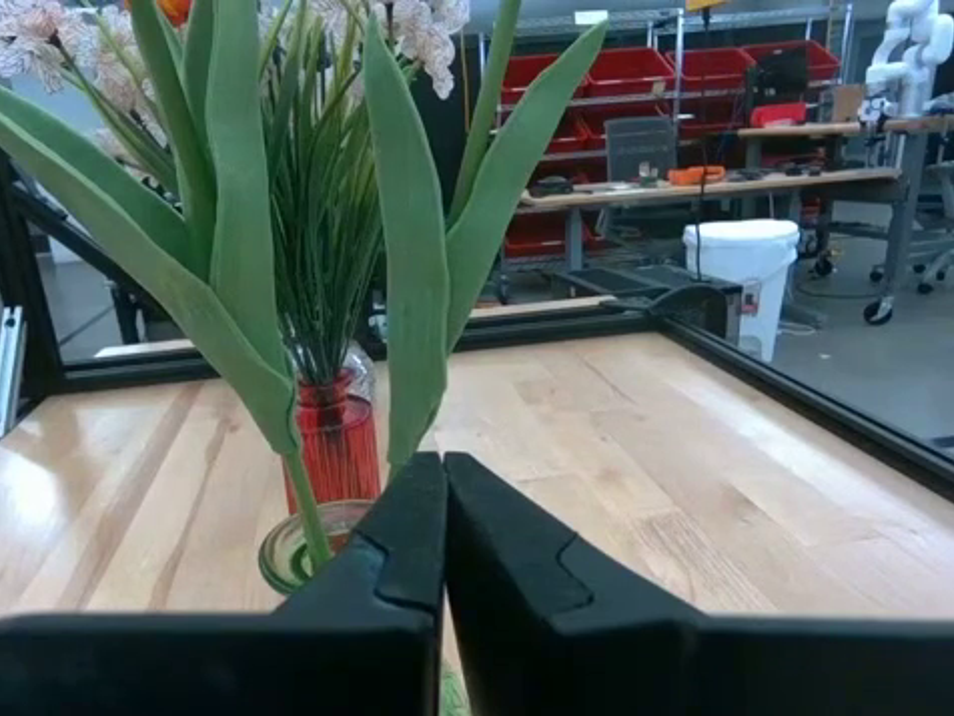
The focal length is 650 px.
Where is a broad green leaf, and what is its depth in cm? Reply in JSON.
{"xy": [401, 149], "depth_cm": 13.4}
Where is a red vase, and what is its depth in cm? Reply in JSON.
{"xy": [333, 414], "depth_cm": 33.1}
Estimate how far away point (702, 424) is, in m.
0.528
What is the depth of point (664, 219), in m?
3.412
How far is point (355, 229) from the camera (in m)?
0.302
